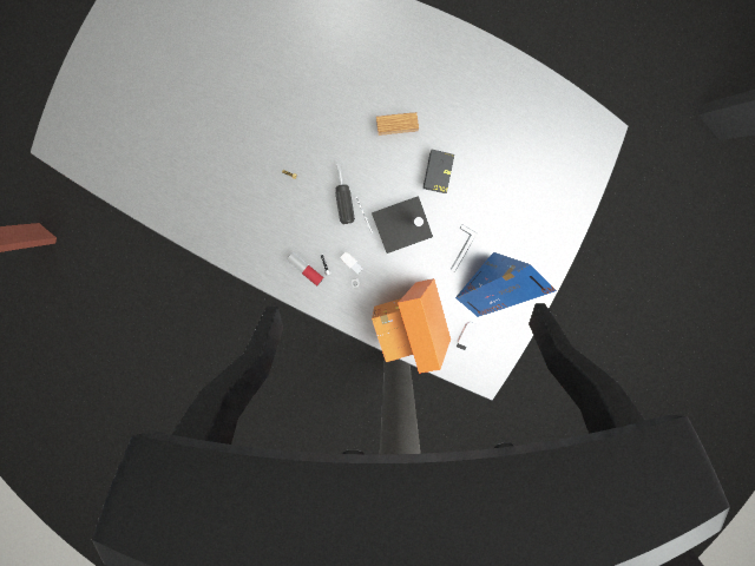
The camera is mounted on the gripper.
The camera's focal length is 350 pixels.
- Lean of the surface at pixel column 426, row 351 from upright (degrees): 72
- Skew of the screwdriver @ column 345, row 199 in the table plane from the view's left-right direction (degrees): 81
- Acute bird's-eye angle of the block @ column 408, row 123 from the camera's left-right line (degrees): 7
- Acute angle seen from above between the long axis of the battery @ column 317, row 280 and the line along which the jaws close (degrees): 41
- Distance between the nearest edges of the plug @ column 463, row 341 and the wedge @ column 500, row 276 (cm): 1
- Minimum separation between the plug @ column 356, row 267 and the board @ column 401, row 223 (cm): 4
